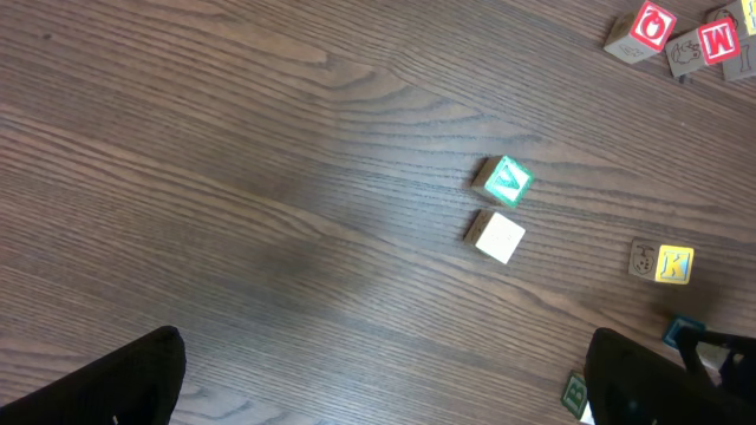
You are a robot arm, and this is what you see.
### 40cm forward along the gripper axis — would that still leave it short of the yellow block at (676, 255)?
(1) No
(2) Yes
1

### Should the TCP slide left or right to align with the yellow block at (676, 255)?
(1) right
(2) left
1

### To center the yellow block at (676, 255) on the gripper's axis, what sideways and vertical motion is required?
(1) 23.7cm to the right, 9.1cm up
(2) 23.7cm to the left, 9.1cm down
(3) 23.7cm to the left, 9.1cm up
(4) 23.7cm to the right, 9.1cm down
4

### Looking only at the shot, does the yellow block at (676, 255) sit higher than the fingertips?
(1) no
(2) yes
2

